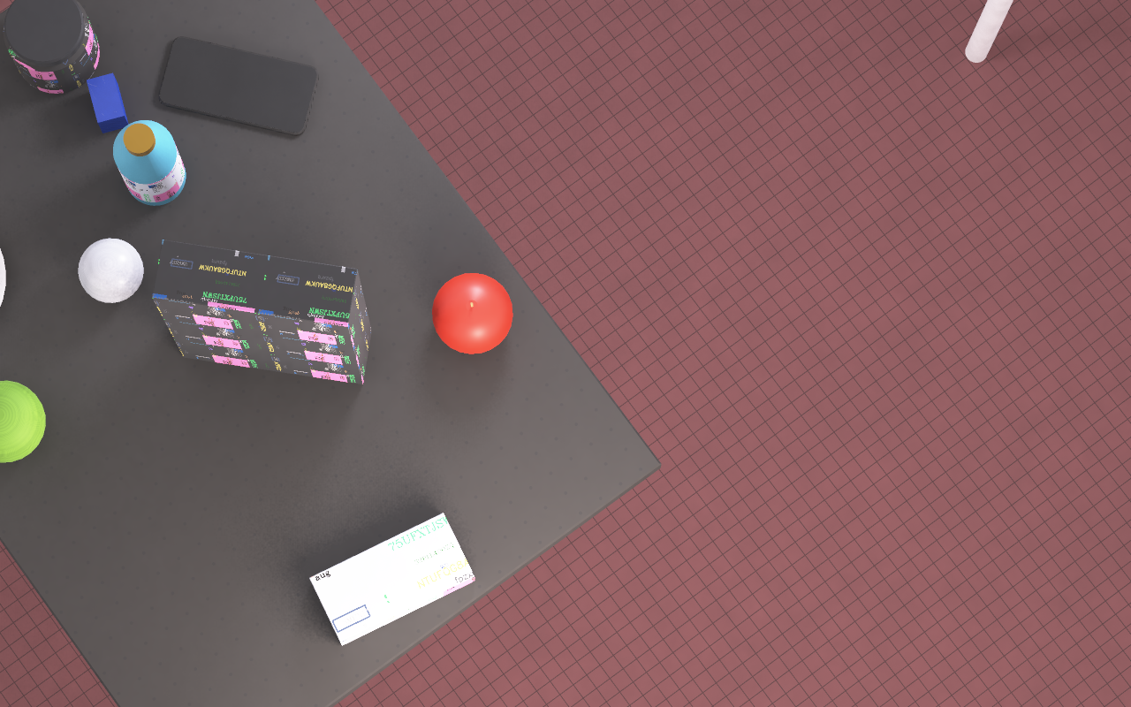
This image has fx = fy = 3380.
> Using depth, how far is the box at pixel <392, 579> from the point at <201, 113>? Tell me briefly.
Roughly 0.52 meters.
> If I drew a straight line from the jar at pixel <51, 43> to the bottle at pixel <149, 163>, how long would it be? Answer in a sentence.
My estimate is 0.16 meters.
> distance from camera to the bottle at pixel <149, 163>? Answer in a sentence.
I'd estimate 3.30 meters.
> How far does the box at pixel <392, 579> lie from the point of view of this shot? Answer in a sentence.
That's 3.31 meters.
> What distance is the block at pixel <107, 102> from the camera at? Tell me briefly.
Estimated at 3.40 meters.
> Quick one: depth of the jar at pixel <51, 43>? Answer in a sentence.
The depth is 3.34 meters.
